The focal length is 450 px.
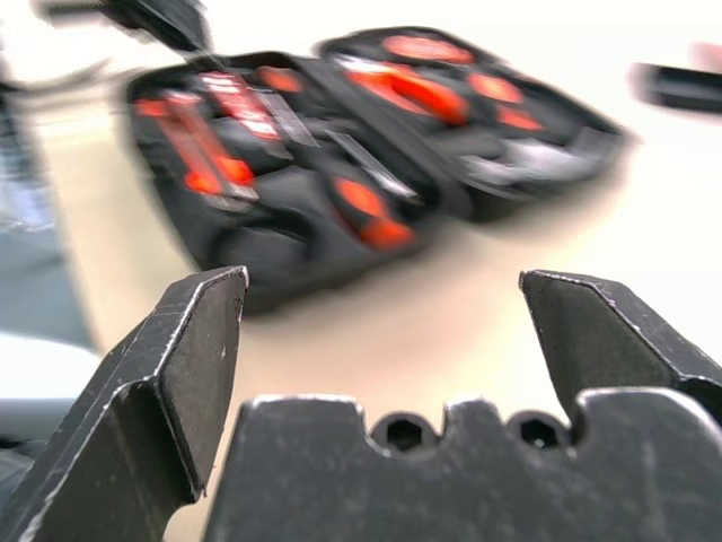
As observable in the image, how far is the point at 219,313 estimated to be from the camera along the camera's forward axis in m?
0.083

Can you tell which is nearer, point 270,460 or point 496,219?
point 270,460

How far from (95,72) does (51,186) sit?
175 millimetres

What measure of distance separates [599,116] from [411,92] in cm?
13.4

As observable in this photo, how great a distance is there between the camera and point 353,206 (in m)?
0.232

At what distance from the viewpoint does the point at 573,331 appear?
3.25 inches

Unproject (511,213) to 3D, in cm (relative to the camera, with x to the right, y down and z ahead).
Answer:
(8.6, -2.9, 24.9)

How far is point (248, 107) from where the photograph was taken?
30.7 cm

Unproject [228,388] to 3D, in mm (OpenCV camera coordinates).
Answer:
(-25, 23, 84)

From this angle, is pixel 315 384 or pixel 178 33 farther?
pixel 178 33

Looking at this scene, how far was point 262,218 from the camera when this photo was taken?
0.761ft

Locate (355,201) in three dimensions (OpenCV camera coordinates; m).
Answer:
(-0.001, -0.034, 0.234)

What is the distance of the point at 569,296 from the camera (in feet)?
0.277

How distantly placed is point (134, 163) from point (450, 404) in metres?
0.306

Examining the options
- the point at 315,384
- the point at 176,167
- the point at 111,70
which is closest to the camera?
the point at 315,384

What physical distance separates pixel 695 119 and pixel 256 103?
14.41 inches

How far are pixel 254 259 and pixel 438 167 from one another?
117 mm

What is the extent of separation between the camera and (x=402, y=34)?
40.5 cm

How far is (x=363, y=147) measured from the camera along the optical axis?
11.04 inches

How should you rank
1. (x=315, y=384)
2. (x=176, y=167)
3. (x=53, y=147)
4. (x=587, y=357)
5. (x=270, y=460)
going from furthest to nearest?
(x=53, y=147) → (x=176, y=167) → (x=315, y=384) → (x=587, y=357) → (x=270, y=460)

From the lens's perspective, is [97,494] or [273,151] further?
[273,151]

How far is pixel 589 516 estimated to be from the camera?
38 millimetres

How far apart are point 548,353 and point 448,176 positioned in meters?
0.170
